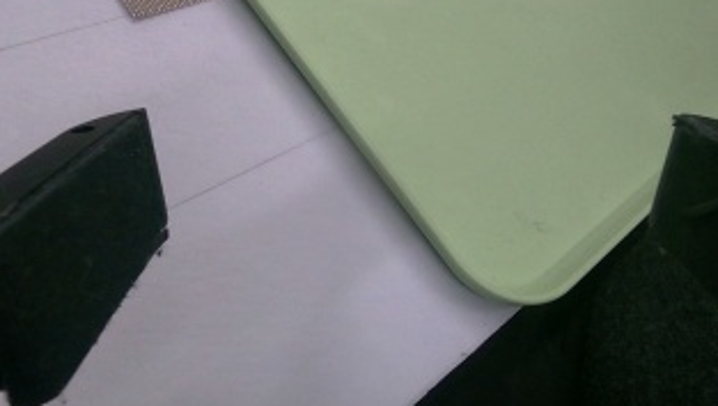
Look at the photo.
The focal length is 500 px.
Looking through the camera, the tray at (482,37) is about 10.3 in away.
The z-distance from the camera to the surface at (359,230) is 7.8 in.
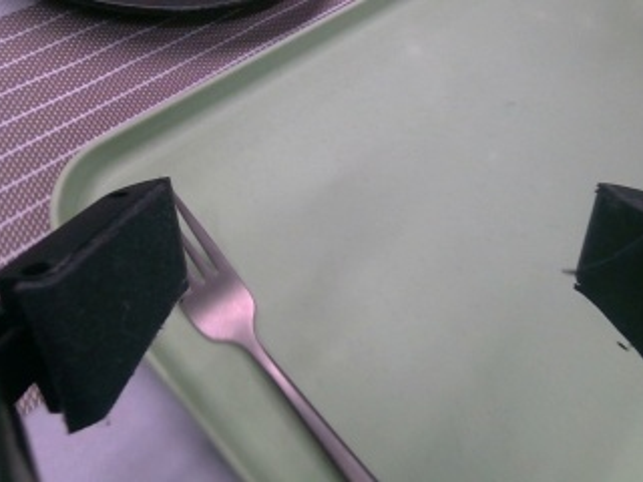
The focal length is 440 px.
Looking through the camera, the fork at (228,310) is about 6.5 in away.
The z-distance from the camera to the surface at (195,388) is 6.0 in.
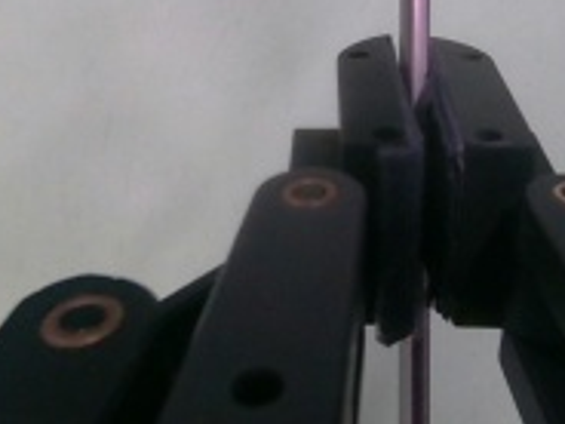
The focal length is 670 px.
Looking through the camera, the surface at (406,145) is about 3.2 in away.
The z-distance from the camera to the surface at (176,311) is 2.8 in.
